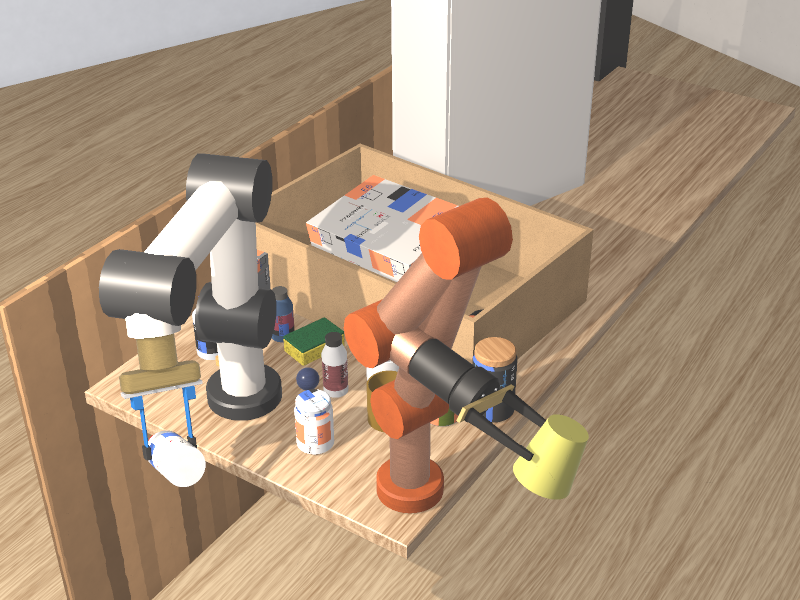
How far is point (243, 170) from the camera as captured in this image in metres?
1.887

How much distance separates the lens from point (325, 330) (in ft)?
7.421

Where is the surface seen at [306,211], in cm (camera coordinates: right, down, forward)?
(-20.1, -19.1, 253.7)

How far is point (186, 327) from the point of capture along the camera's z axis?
2336 mm

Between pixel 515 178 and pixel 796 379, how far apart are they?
142.0cm

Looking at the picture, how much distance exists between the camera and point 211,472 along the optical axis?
2929 mm

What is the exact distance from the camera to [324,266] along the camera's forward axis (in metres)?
2.246

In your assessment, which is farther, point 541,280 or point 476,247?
point 541,280

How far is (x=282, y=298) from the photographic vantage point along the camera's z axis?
2246mm

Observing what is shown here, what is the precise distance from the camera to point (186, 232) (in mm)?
1808

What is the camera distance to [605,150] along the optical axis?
2.953 m

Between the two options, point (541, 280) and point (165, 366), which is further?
point (541, 280)

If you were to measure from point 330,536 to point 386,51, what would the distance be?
126.51 inches

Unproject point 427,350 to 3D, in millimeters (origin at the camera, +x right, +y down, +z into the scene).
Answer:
(38, 70, 1644)

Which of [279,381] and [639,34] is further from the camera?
[639,34]

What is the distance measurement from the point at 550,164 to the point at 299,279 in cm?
71.9

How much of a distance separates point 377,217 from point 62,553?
1008 millimetres
